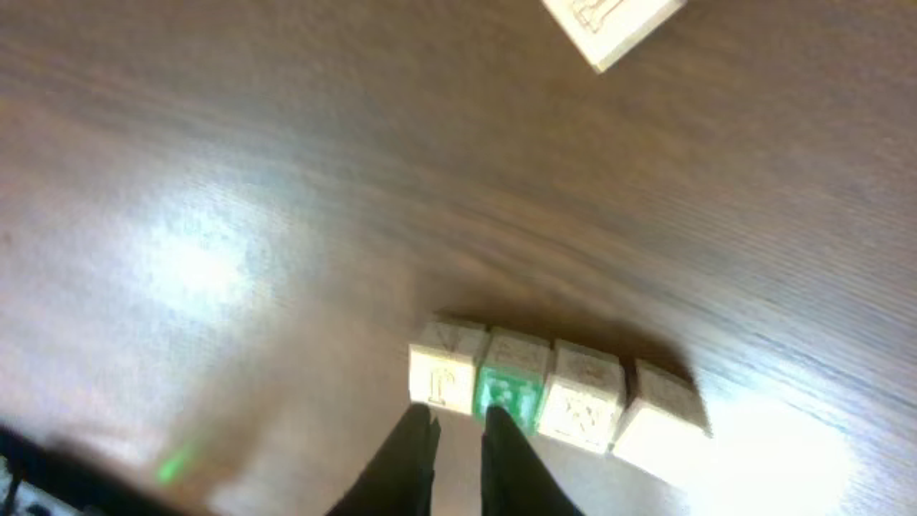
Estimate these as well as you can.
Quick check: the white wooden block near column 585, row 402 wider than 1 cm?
Yes
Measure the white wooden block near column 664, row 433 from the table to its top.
3.0 cm
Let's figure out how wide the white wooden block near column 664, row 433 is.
3.5 cm
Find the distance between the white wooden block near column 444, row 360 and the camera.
20.9 cm
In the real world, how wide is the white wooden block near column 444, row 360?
3.0 cm
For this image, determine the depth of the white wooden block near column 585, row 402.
19.6 cm
